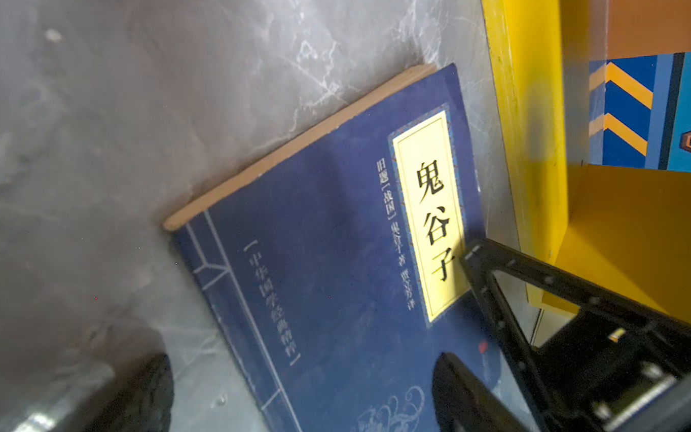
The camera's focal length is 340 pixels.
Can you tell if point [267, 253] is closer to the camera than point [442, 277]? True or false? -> True.
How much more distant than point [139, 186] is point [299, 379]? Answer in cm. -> 4.8 cm.
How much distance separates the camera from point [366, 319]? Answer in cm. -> 15.0 cm.
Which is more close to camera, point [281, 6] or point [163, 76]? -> Point [163, 76].
